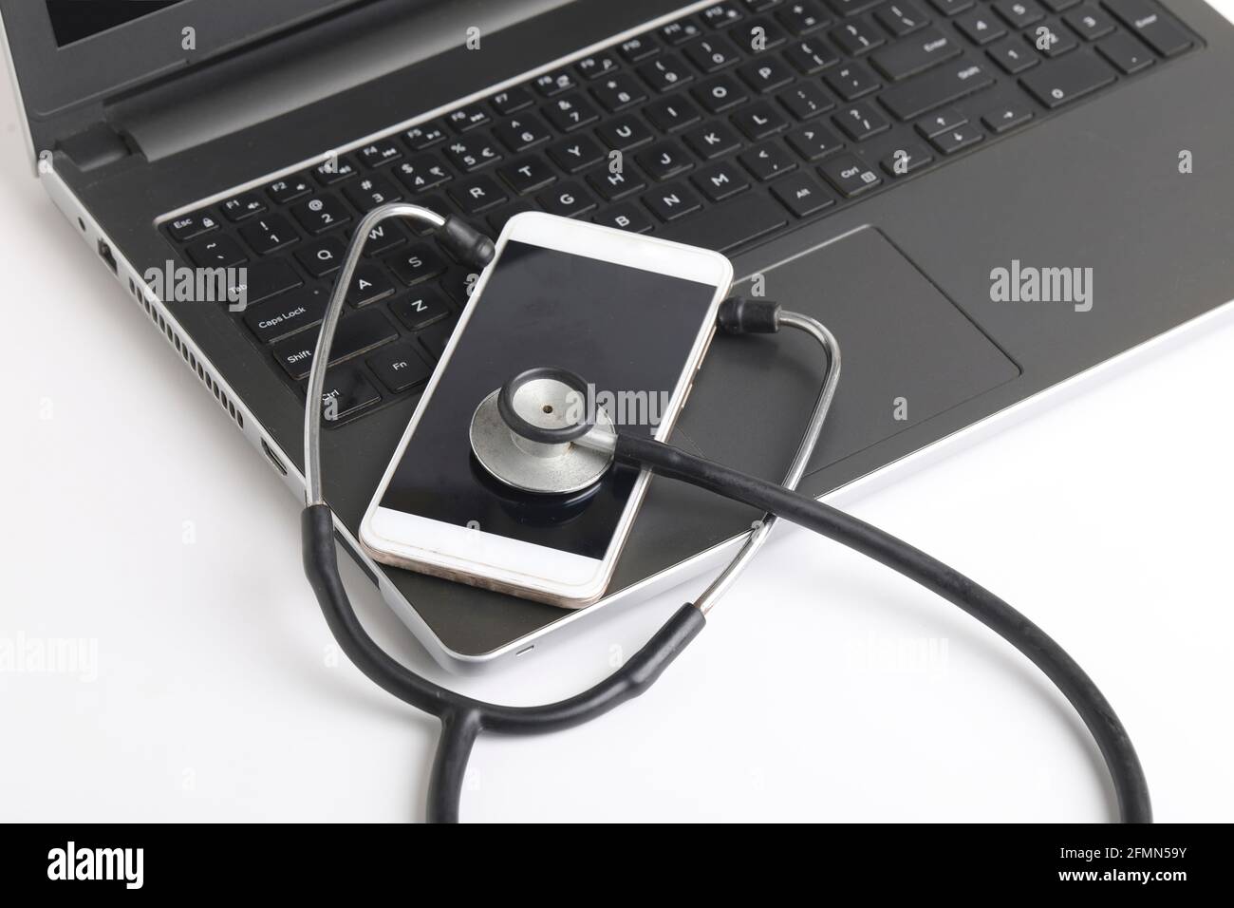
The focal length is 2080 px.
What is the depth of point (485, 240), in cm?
69.5
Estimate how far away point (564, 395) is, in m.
0.638
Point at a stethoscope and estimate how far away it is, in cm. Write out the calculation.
Position in the image: (572, 463)
Endpoints: (308, 438), (1115, 715)
Size in pixels = √((1115 − 308)² + (715 − 438)²) = 853 px
Physical size ≈ 26.0 cm
Depth = focal length × physical size ÷ size in pixels = 2080 × 26.0 ÷ 853 = 63.4 cm
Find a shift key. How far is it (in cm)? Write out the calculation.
Position in the image: (342, 346)
Endpoints: (278, 361), (391, 325)
Size in pixels = √((391 − 278)² + (361 − 325)²) = 119 px
Physical size ≈ 3.9 cm
Depth = focal length × physical size ÷ size in pixels = 2080 × 3.9 ÷ 119 = 68.2 cm
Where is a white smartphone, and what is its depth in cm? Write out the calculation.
Position in the image: (519, 331)
Endpoints: (445, 576), (645, 238)
Size in pixels = √((645 − 445)² + (576 − 238)²) = 393 px
Physical size ≈ 12.6 cm
Depth = focal length × physical size ÷ size in pixels = 2080 × 12.6 ÷ 393 = 66.7 cm
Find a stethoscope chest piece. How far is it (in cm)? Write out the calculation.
Position in the image: (543, 434)
Endpoints: (472, 416), (611, 451)
Size in pixels = √((611 − 472)² + (451 − 416)²) = 143 px
Physical size ≈ 4.4 cm
Depth = focal length × physical size ÷ size in pixels = 2080 × 4.4 ÷ 143 = 64.0 cm
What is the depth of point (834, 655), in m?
0.643
